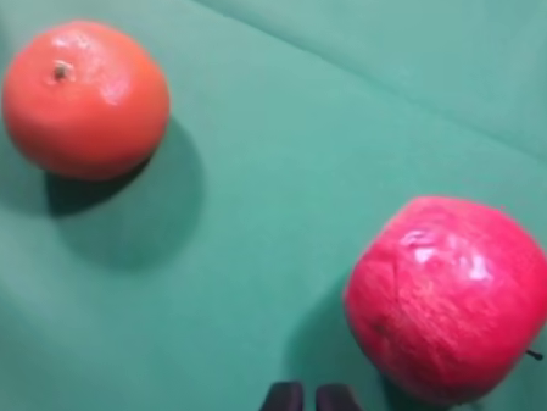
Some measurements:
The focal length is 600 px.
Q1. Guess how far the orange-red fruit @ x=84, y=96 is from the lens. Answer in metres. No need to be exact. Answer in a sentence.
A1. The distance from the camera to the orange-red fruit @ x=84, y=96 is 0.27 m.

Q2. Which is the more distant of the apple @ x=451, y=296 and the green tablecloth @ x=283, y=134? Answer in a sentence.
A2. In terms of distance to the camera, between the apple @ x=451, y=296 and the green tablecloth @ x=283, y=134 the larger belongs to the green tablecloth.

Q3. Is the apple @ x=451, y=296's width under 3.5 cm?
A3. no

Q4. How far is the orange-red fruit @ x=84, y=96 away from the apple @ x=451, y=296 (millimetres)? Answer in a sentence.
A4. The direct distance between the orange-red fruit @ x=84, y=96 and the apple @ x=451, y=296 works out to 182 mm.

